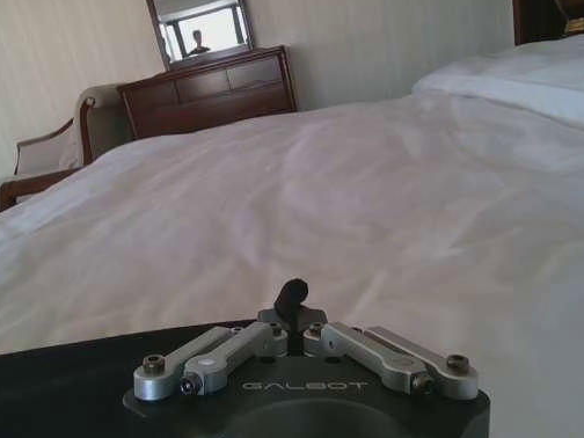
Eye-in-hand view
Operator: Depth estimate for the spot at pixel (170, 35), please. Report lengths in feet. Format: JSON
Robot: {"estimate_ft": 10.7}
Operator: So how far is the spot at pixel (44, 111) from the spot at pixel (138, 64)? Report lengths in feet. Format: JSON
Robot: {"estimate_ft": 2.9}
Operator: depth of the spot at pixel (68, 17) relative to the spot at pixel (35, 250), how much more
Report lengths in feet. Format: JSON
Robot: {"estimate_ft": 8.9}
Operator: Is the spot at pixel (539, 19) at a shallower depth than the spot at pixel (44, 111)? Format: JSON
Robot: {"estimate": true}
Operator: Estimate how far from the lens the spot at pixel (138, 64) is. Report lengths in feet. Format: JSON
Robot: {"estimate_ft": 11.1}
